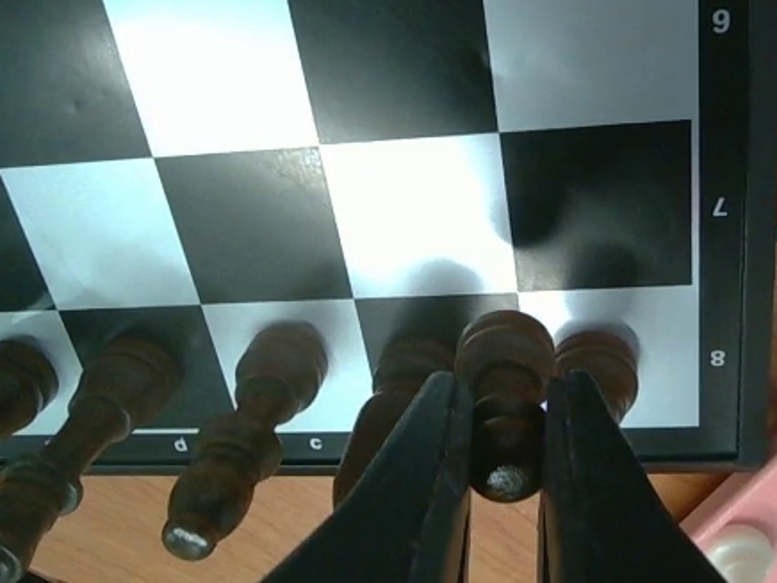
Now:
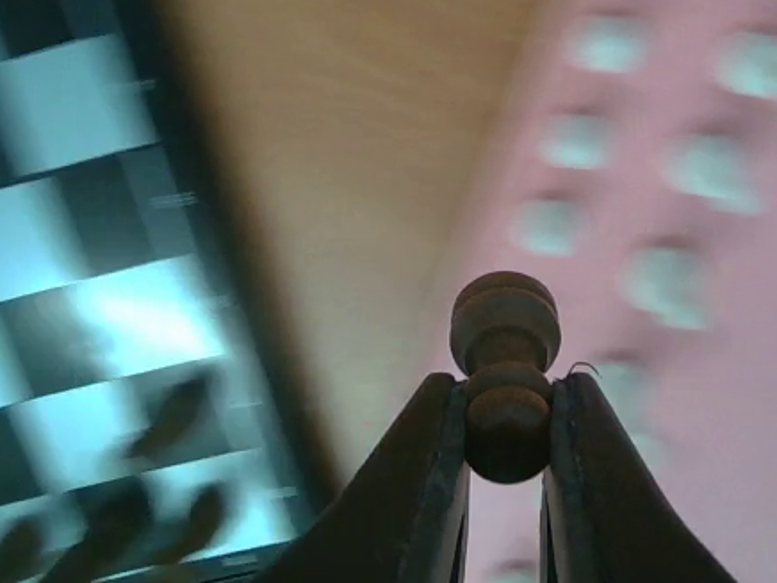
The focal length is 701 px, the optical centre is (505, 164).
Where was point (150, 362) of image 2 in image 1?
[572, 115]
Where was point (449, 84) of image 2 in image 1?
out of view
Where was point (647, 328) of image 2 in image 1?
out of view
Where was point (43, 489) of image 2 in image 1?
[330, 291]
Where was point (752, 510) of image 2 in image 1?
out of view
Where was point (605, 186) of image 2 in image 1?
out of view
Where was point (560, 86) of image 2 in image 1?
out of view
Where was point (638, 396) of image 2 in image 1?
out of view
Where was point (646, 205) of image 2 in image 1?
out of view
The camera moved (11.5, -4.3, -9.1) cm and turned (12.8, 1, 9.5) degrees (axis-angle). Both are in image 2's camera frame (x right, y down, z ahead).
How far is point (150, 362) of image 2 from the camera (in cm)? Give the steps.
Same point in image 1: (572, 115)
Lens distortion: small
Corrected for the turn = (572, 115) rotated by (-12.8, -1, -9.5) degrees = (564, 262)
Parallax in x = 564 - 150 = 414 px
Pixels from centre = 564 - 505 = 59 px
Depth = (focal length * move right - pixels from centre * move ahead) / parallax = (701 * 11.5 - 59 * (-9.1)) / 414 = (8061.5 - (-536.9)) / 414 = 8598.4 / 414 = 20.8 cm
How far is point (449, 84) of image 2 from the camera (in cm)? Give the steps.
Same point in image 1: out of view, so can't triangulate
Depth ~ 20.3 cm
